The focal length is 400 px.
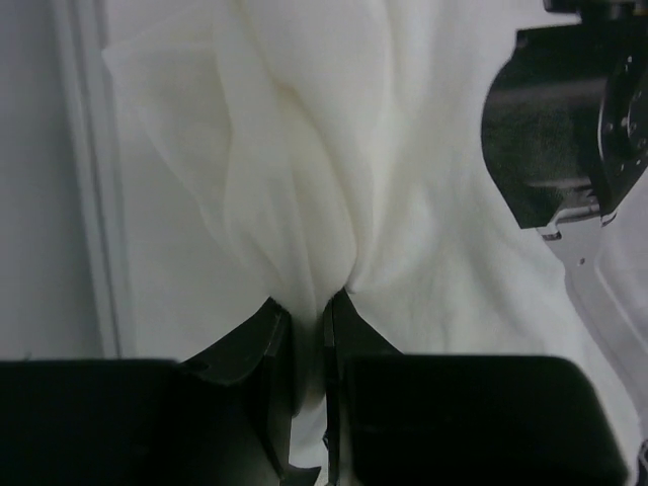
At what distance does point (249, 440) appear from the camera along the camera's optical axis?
6.3 cm

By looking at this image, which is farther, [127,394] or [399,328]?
[399,328]

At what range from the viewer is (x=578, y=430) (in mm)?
30

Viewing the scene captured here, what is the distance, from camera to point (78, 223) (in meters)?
0.251

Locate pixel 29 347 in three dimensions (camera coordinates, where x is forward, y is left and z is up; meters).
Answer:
(0.249, 0.189, -0.065)

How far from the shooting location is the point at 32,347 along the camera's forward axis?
0.251 meters

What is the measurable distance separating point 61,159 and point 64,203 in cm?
2.7

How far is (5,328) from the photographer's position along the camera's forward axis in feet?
0.769

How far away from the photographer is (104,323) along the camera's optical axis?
23.7 centimetres

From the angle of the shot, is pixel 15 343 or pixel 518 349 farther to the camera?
pixel 15 343

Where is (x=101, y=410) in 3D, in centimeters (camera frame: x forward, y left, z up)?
(3.1, 1.8, -1.3)

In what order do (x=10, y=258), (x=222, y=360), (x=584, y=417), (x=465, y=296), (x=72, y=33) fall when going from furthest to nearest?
(x=10, y=258)
(x=72, y=33)
(x=465, y=296)
(x=222, y=360)
(x=584, y=417)

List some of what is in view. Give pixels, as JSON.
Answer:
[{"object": "white t-shirt", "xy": [334, 151]}]

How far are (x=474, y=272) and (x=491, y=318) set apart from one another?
20 millimetres

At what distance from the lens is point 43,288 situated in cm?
25.1

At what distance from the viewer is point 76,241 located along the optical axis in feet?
0.839

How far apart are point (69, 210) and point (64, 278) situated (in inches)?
1.86

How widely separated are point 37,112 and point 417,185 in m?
0.219
